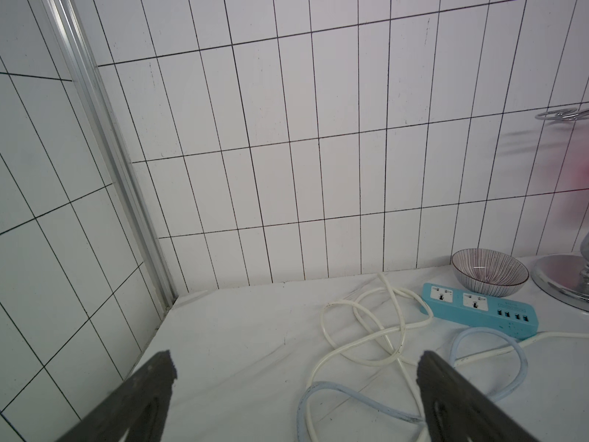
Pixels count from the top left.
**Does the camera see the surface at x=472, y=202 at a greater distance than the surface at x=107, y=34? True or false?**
true

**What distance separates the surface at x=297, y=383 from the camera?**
35.4 centimeters

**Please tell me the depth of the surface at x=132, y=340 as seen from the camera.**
46.8 centimeters

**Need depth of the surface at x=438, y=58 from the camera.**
42.2 centimeters

